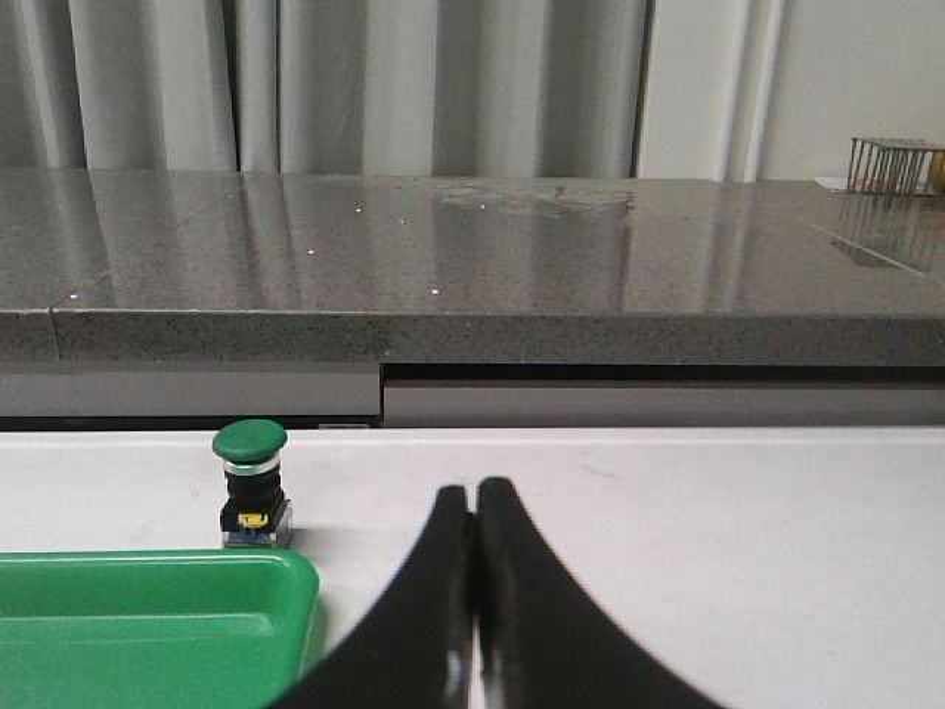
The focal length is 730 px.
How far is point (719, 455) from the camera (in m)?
0.540
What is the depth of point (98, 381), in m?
0.547
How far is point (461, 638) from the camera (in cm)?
7.3
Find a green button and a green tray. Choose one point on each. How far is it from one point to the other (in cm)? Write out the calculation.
Green button: pixel (254, 439), depth ≈ 39.2 cm
Green tray: pixel (110, 628), depth ≈ 36.7 cm
Offset across the image ≈ 11.2 cm
Depth offset = 39.2 − 36.7 = 2.5 cm
Straight-line distance = √(offset across the image² + depth offset²) = √(11.2² + 2.5²) = 11.5 cm
